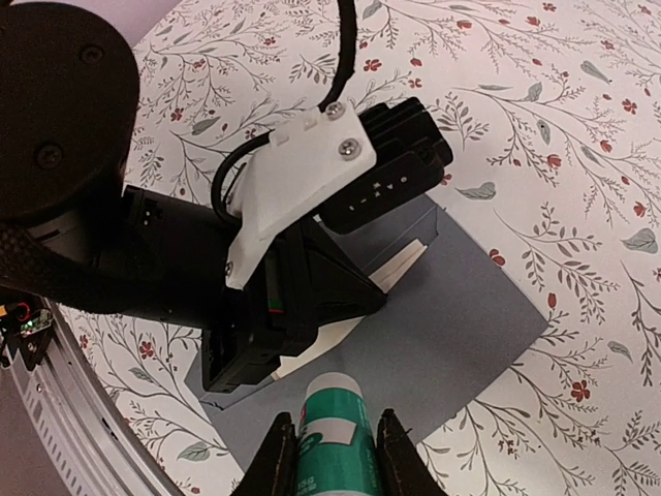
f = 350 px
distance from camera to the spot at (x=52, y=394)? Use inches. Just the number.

10.7

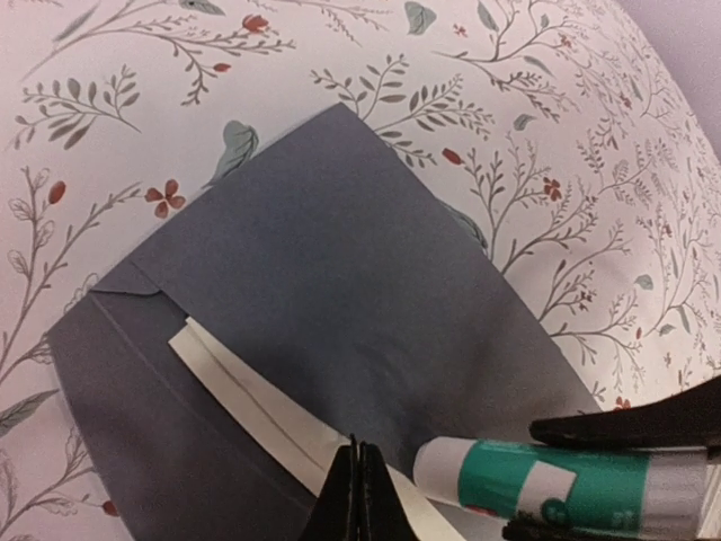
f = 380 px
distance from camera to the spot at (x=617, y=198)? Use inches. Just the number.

7.9

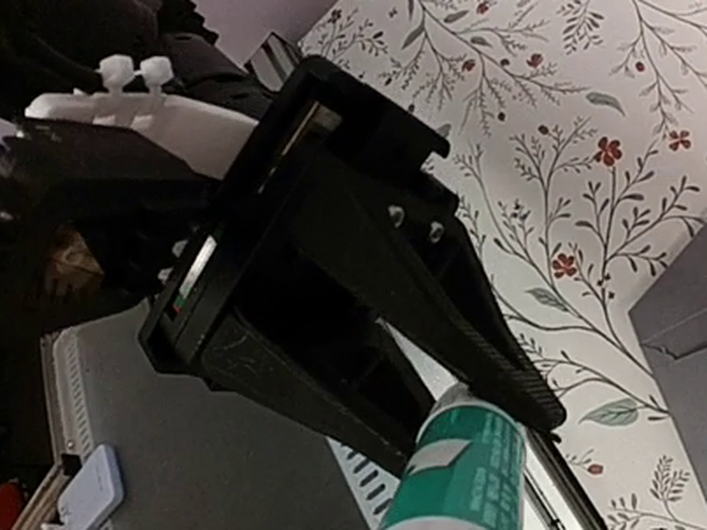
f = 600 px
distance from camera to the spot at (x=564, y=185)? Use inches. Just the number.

14.0

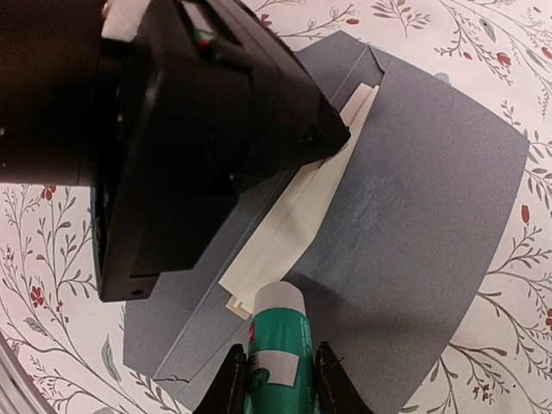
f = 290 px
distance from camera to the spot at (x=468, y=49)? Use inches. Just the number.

5.5

